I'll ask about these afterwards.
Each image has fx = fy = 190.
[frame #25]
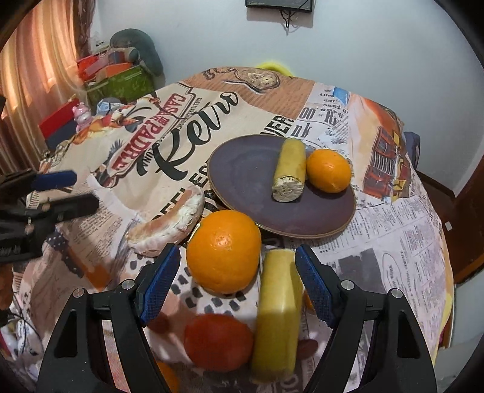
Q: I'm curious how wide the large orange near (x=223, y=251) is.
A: 5.3 cm
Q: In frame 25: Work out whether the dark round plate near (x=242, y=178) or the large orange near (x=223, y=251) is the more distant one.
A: the dark round plate
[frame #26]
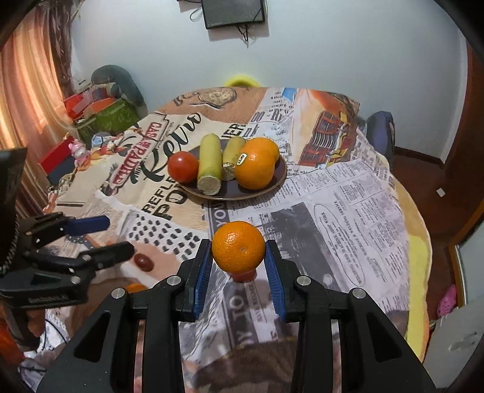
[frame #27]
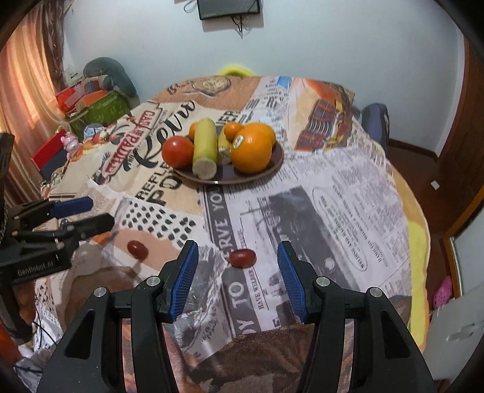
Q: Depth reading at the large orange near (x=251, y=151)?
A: 23.7 cm
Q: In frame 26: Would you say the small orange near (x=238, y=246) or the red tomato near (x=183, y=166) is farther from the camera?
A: the red tomato
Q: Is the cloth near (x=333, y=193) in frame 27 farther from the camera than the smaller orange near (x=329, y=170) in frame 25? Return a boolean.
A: true
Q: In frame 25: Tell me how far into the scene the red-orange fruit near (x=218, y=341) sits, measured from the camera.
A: 9.2 cm
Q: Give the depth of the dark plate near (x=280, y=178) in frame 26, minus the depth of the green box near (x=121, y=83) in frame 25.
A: -68.6 cm
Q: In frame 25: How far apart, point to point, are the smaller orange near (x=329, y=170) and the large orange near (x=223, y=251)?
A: 16.1 cm
